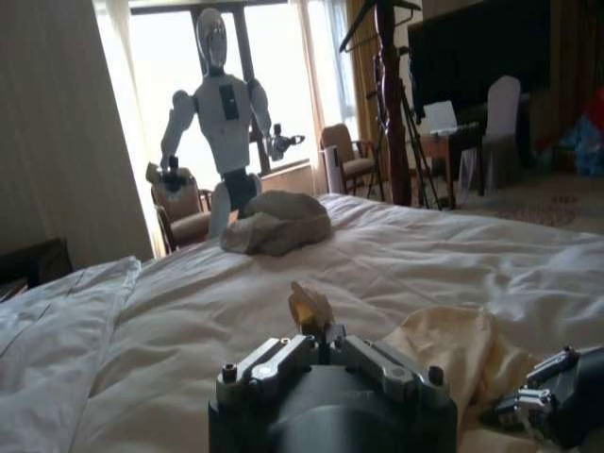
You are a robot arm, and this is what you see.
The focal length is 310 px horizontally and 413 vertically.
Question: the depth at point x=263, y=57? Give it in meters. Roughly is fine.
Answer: roughly 4.56 m

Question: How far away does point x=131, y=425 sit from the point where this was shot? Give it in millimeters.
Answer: roughly 472 mm

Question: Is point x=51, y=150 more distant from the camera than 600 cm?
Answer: nope

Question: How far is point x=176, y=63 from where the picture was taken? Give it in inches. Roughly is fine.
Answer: roughly 158 in

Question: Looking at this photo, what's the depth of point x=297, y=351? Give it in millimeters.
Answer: roughly 146 mm

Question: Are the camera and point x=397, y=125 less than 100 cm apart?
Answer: nope

